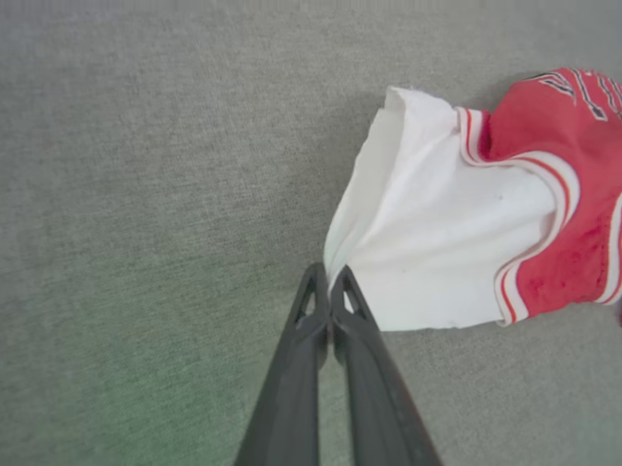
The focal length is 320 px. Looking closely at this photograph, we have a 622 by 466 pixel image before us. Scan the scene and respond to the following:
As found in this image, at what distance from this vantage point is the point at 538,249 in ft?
0.518

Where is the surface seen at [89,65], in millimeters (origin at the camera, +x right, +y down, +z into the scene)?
(-100, -76, 144)

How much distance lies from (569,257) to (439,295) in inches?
3.85

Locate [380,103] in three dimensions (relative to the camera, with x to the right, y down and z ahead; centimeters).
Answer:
(4.1, -7.7, 18.6)

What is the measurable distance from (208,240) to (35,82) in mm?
100

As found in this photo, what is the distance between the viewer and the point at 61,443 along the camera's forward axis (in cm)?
11.2

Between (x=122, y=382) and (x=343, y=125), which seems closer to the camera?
(x=122, y=382)

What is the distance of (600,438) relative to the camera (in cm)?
19.2

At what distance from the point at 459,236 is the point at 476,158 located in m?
0.053

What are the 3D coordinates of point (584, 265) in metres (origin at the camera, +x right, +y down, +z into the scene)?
(0.162, 0.019, 0.179)

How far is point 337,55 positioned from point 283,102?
0.168 ft

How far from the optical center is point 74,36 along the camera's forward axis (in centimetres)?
14.6

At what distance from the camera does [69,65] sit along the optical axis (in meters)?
0.142

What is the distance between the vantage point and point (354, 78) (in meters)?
0.185

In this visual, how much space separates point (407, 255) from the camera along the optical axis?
0.447 feet

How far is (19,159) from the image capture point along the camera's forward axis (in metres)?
0.127

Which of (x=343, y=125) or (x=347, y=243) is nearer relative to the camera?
(x=347, y=243)

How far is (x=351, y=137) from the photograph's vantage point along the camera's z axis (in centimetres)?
17.4

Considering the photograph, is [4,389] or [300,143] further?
[300,143]

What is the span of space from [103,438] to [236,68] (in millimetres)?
169

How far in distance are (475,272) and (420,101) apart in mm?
90
